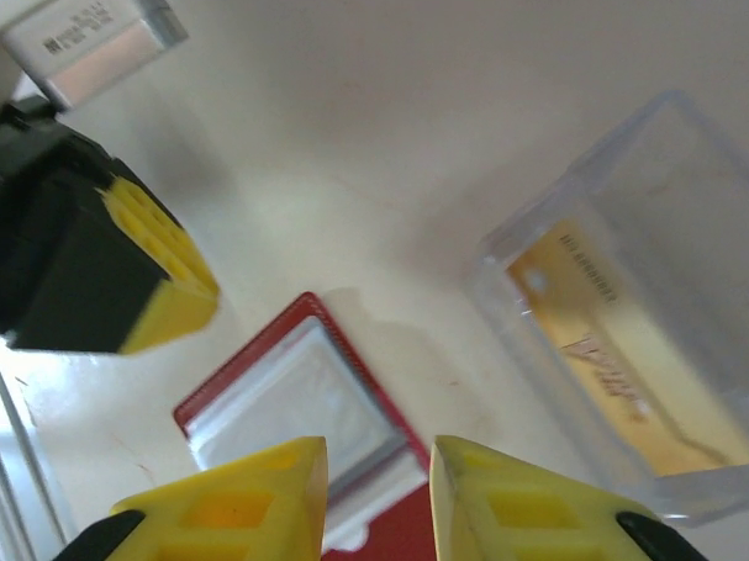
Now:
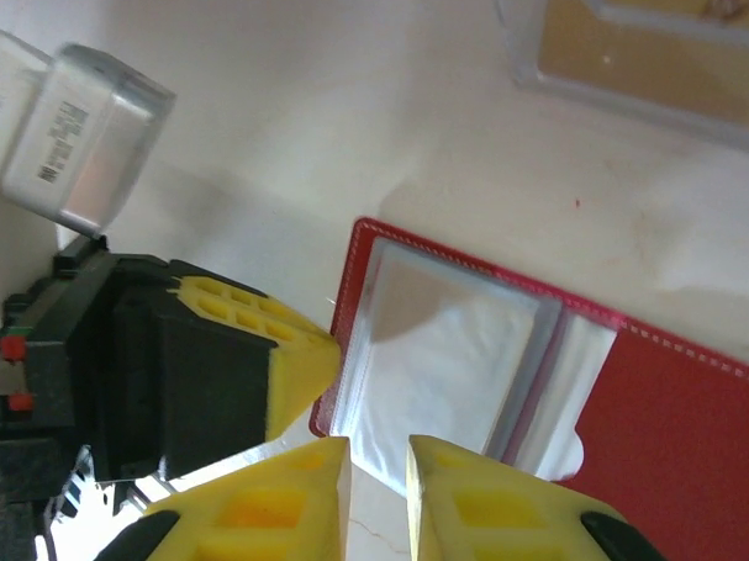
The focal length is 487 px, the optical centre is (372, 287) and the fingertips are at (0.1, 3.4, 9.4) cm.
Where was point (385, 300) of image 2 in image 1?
[292, 363]
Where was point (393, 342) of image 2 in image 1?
[279, 394]
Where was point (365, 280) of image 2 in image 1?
[286, 338]
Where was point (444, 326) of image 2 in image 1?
[322, 407]
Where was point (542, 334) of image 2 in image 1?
[383, 452]
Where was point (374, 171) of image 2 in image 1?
[337, 265]
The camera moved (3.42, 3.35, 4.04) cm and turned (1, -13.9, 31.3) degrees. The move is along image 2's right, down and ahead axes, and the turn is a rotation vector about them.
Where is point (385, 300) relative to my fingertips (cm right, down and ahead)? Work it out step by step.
Match in image 1: (292, 363)
Lens distortion: small
Without the rotation = (292, 363) rotated by (-1, 13.9, -31.3) degrees = (459, 370)
Parallax in x = 459 - 385 = 74 px
Pixels from centre = 459 - 372 = 87 px
Depth = (focal length × move right - pixels from centre × move ahead) / parallax = (487 × 3.42 - 87 × 4.04) / 74 = (1665.54 - 351.48) / 74 = 1314.06 / 74 = 17.8 cm
Right of the camera = (x - centre x) × depth / focal length = (385 - 372) × 17.8 / 487 = 0.5 cm
Down from the camera = (y - centre y) × depth / focal length = (300 - 287) × 17.8 / 487 = 0.5 cm
From the fingertips = (right, down, depth) - fingertips = (0.5, 0.5, 17.8) - (0.1, 3.4, 9.4) = (0.4, -2.9, 8.4) cm
Between the fingers? no
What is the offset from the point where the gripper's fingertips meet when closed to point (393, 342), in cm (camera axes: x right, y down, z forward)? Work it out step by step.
Match in image 1: (279, 394)
Lens distortion: small
Without the rotation = (279, 394) rotated by (-1, 13.9, -31.3) degrees = (464, 404)
Parallax in x = 464 - 393 = 71 px
Pixels from centre = 464 - 372 = 92 px
Depth = (focal length × move right - pixels from centre × move ahead) / parallax = (487 × 3.42 - 92 × 4.04) / 71 = (1665.54 - 371.68) / 71 = 1293.86 / 71 = 18.2 cm
Right of the camera = (x - centre x) × depth / focal length = (393 - 372) × 18.2 / 487 = 0.8 cm
Down from the camera = (y - centre y) × depth / focal length = (342 - 287) × 18.2 / 487 = 2.1 cm
From the fingertips = (right, down, depth) - fingertips = (0.8, 2.1, 18.2) - (0.1, 3.4, 9.4) = (0.7, -1.3, 8.8) cm
Between the fingers? no
